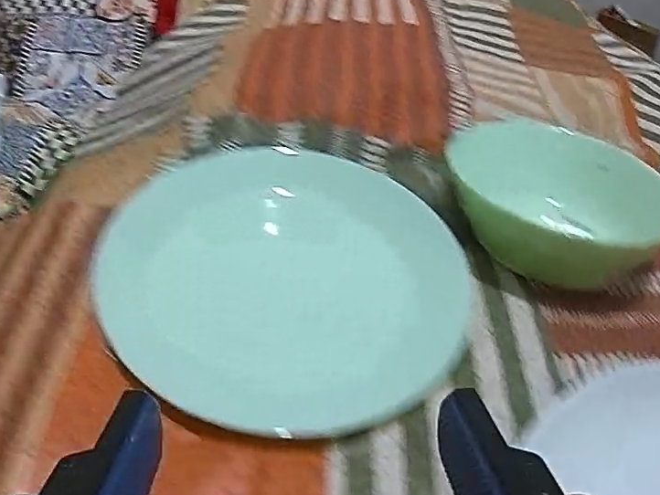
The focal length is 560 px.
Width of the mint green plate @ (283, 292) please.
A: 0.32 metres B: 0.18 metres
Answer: B
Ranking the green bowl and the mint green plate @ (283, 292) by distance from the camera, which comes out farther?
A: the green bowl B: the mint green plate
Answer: A
